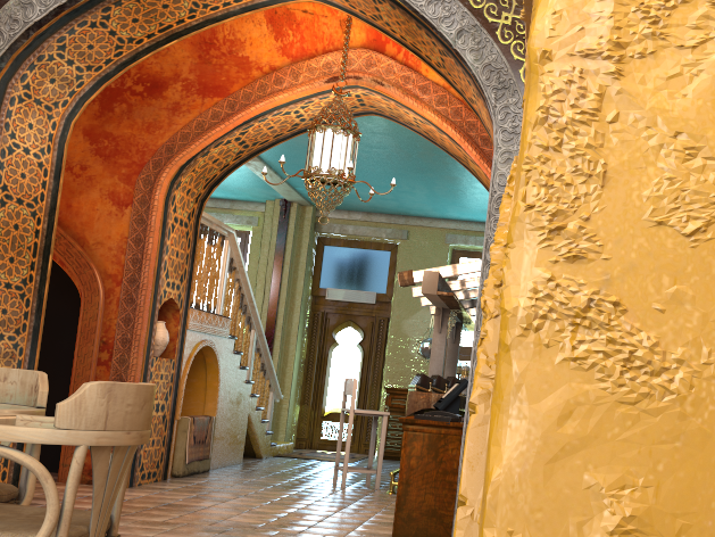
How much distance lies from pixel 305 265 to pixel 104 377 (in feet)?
25.5

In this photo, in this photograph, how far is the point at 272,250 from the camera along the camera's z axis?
1795cm

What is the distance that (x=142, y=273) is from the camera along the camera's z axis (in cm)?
1053

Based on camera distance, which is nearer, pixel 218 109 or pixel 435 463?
pixel 435 463

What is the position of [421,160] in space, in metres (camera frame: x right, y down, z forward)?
(0.87, -1.50, 13.78)

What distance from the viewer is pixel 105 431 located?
3408mm

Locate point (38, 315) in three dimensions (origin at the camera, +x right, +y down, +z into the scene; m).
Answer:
(-2.51, 0.40, 8.43)

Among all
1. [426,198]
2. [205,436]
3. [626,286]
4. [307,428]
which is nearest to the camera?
[626,286]

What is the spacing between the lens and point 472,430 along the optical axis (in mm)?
1056

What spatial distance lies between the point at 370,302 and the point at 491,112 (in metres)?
11.4

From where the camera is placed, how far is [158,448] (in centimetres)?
1110

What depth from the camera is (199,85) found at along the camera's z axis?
1079cm

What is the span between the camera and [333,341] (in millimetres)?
18351

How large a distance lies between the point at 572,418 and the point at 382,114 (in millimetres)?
10680

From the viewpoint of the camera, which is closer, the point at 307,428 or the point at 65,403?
the point at 65,403

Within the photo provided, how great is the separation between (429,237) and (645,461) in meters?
17.2

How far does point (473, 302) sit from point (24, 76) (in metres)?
8.23

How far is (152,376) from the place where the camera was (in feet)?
35.4

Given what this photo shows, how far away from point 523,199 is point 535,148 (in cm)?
5

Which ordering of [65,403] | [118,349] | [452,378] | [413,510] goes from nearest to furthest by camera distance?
[65,403] < [413,510] < [118,349] < [452,378]

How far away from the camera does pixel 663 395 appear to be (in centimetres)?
92

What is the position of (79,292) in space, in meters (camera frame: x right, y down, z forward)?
(-3.02, 0.30, 11.58)

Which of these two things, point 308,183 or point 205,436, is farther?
point 205,436
